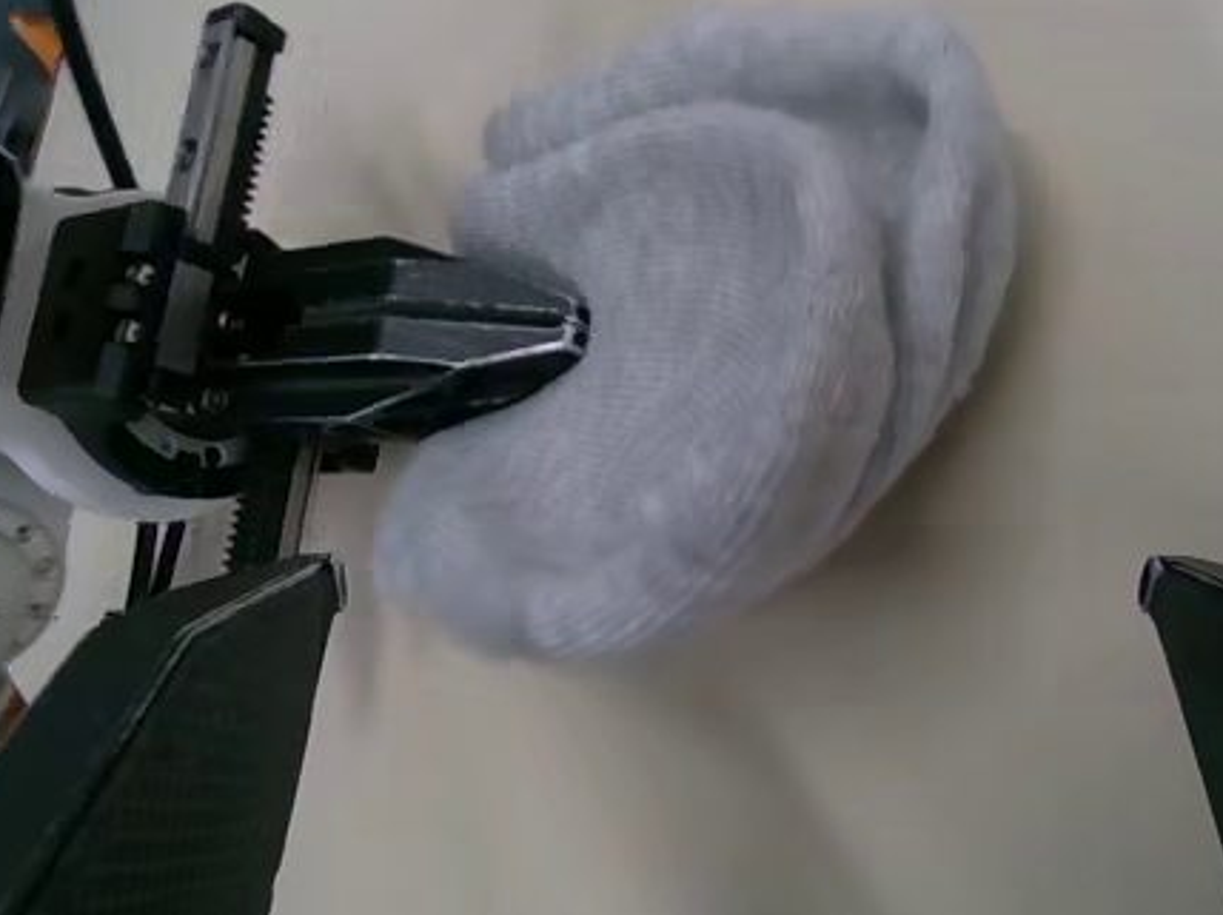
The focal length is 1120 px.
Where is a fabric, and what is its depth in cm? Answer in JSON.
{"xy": [771, 195], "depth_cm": 12.9}
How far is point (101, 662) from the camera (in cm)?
7.0
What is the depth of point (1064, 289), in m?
0.138
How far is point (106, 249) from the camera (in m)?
0.191
